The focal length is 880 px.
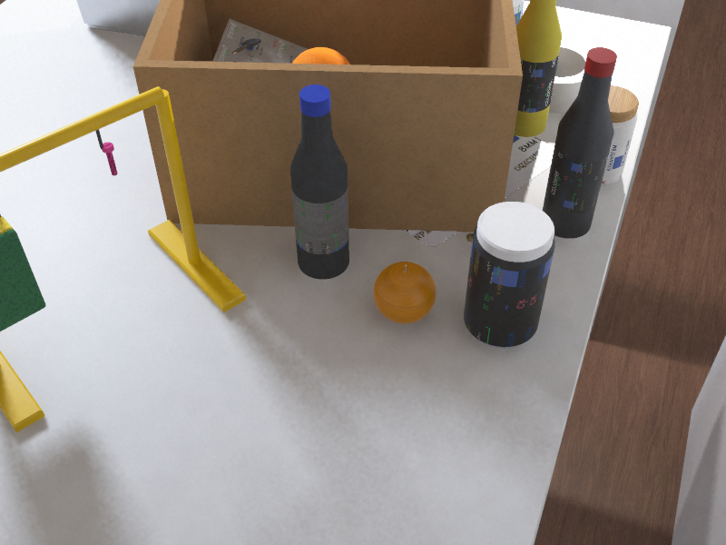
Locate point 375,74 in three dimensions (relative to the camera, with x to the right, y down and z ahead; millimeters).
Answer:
(13, -202, 904)

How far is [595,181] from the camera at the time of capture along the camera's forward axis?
0.99 metres

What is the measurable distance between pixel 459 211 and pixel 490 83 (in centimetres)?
17.8

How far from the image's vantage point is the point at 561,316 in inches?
37.93

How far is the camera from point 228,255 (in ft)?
3.38

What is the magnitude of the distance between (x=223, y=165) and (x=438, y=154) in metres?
0.24

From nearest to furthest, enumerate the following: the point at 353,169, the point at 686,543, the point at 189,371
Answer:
the point at 189,371, the point at 353,169, the point at 686,543

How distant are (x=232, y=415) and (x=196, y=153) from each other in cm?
30.3

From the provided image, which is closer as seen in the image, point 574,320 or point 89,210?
point 574,320

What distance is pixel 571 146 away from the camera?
0.96 m

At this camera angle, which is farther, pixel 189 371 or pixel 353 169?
pixel 353 169

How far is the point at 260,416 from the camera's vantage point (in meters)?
0.88

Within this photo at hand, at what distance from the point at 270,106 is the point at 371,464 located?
0.39 metres

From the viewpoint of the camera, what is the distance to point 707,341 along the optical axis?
2.11 m

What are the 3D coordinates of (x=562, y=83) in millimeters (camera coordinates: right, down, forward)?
(268, -254, 1187)

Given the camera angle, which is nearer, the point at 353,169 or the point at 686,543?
the point at 353,169

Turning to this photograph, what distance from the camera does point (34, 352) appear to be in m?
0.93

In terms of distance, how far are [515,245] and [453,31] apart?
18.11 inches

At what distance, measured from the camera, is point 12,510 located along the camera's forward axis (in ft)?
2.64

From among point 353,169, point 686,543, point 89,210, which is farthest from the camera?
point 686,543

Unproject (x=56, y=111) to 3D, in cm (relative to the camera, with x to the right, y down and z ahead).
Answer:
(-42.6, -22.4, 122.9)

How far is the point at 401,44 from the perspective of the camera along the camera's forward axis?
1.20m

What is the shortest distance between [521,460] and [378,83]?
40.3cm
